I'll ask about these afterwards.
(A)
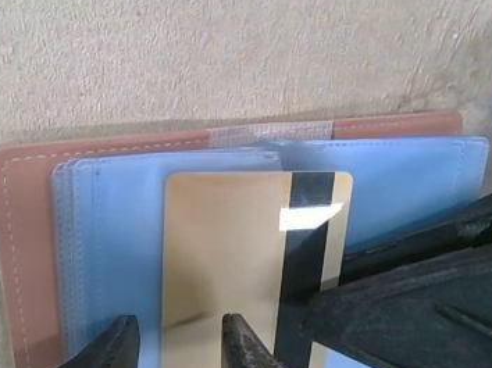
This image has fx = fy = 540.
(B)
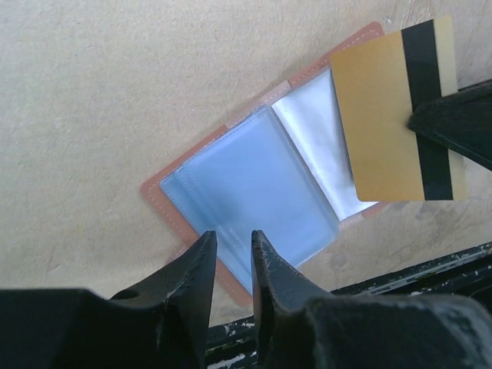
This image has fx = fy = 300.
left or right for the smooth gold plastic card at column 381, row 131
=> right
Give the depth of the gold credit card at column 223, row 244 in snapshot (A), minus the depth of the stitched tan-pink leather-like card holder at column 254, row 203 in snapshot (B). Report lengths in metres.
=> -0.025 meters
